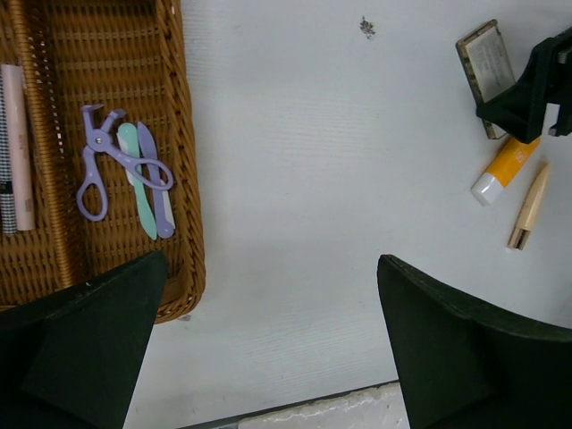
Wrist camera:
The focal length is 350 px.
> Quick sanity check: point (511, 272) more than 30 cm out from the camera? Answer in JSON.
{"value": true}
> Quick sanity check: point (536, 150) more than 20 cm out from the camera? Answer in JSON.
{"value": true}
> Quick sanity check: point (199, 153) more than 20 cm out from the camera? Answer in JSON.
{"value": true}
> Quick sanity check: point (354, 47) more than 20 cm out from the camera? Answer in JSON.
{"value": true}
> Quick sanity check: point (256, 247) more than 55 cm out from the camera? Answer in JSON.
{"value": false}
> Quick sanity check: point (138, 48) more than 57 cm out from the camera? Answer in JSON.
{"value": false}
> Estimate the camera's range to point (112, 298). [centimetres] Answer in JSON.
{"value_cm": 10.4}
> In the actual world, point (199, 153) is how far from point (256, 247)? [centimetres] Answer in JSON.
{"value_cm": 11.2}
